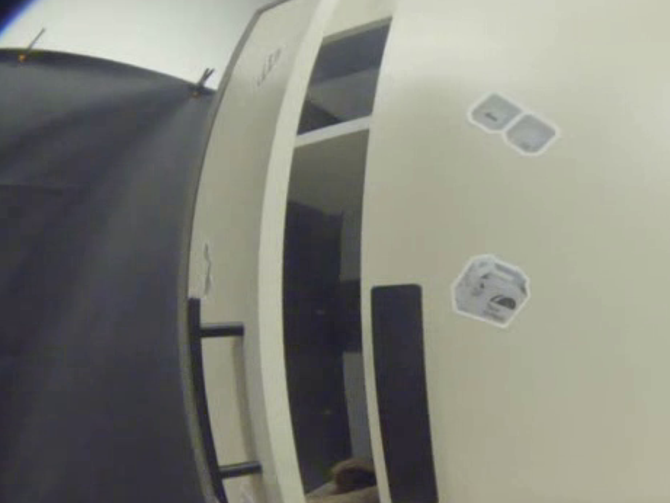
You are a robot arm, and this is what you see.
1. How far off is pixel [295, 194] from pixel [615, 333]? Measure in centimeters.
53.1
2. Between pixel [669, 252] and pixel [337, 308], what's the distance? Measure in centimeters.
57.3
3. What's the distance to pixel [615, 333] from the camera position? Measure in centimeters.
19.1
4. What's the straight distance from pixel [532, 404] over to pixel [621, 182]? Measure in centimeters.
14.2
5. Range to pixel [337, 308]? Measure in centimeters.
72.7
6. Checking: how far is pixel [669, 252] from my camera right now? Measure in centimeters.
18.5
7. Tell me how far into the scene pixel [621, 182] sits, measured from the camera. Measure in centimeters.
20.7
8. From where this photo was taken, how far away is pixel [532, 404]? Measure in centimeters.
20.5
